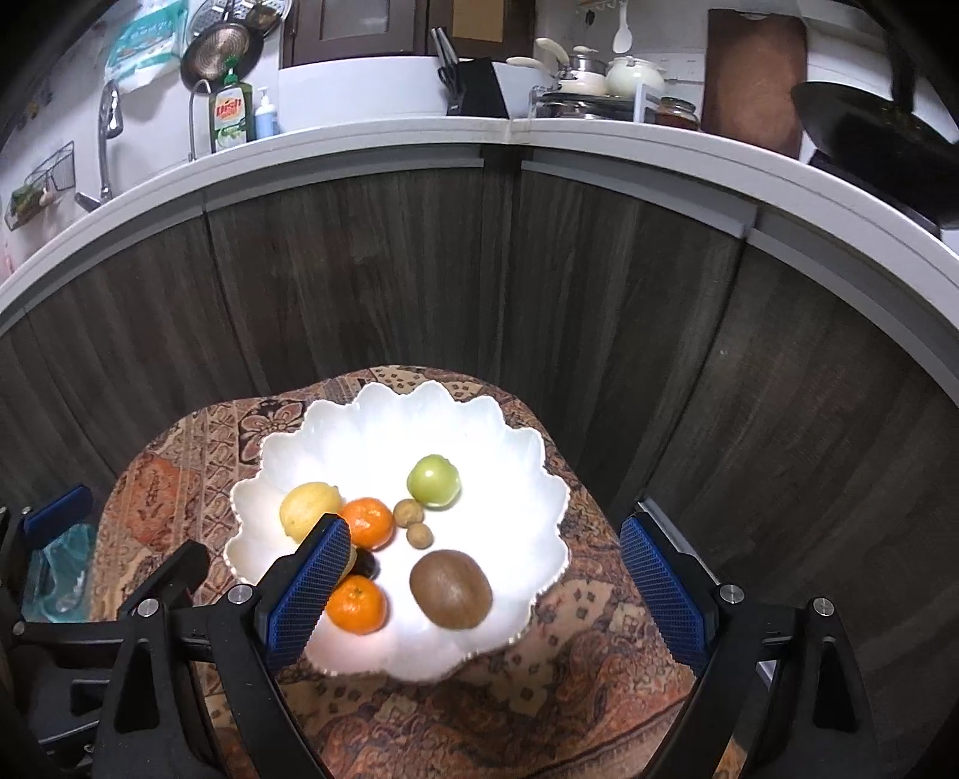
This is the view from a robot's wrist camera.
[request] I need the width of the green fruit located at (431, 482). I need it in millimetres.
[reply] 45 mm
[request] depth of the white scalloped bowl located at (364, 447)
I need it in millimetres.
[reply] 366 mm
[request] As seen in the photo, which lies farther from the camera: the green fruit located at (431, 482) or the patterned cloth located at (591, 691)?
[reply] the green fruit
